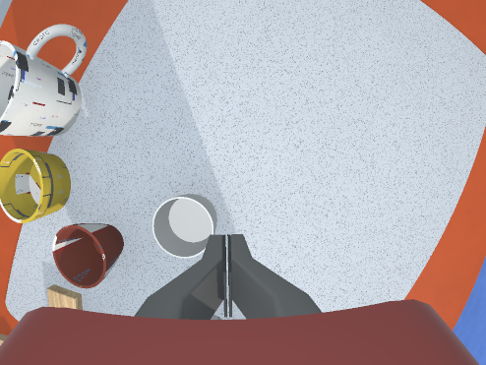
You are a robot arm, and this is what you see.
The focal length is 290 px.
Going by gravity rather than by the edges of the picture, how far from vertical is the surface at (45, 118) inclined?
3 degrees.
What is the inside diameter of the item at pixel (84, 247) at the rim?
0.05 m.
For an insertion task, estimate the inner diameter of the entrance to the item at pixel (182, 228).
0.04 m.
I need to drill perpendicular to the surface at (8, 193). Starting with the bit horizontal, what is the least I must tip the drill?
3 degrees.
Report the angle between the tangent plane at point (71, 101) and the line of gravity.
4 degrees.
